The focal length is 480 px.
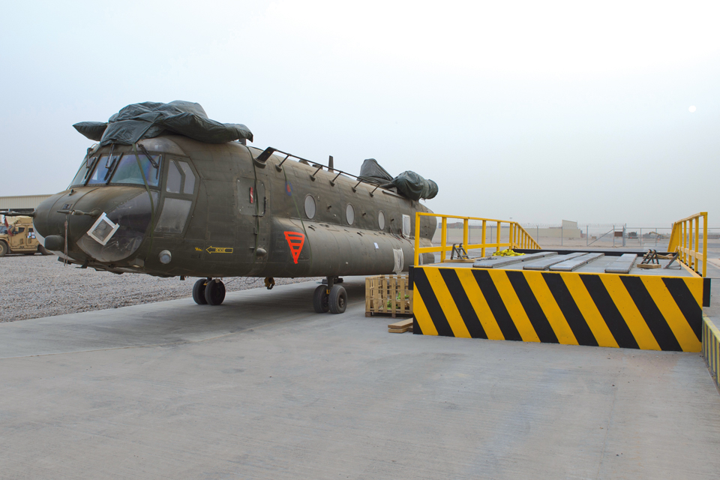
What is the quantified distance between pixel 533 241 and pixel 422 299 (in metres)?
10.0

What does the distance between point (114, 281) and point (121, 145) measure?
1001 centimetres

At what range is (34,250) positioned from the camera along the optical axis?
31.0 meters

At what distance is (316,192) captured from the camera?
36.4ft

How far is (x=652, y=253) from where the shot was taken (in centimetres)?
801

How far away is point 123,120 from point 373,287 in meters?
5.52

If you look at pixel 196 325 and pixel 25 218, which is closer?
pixel 196 325

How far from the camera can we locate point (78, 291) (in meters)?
13.6

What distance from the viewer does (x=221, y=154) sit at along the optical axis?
8.67 metres

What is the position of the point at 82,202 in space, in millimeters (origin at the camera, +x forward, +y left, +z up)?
(7199, 4178, 560)

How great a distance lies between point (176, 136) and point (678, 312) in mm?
8081

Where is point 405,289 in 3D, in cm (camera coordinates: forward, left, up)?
(966, -92, -101)

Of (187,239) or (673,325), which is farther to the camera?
(187,239)

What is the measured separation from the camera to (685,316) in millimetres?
6262

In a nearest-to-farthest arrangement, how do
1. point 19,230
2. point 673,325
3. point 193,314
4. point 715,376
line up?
point 715,376 < point 673,325 < point 193,314 < point 19,230

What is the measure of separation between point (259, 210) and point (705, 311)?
7257mm

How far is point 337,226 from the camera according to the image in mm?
11617

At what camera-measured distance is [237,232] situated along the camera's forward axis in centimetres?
862

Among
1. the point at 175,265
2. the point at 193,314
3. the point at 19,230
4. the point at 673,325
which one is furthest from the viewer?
the point at 19,230

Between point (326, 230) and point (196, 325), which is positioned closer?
point (196, 325)

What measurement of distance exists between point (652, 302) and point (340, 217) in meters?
7.22

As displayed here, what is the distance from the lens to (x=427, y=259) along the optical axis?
15570 millimetres

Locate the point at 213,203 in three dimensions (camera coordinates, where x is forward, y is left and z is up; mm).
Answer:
(8336, 2560, 635)
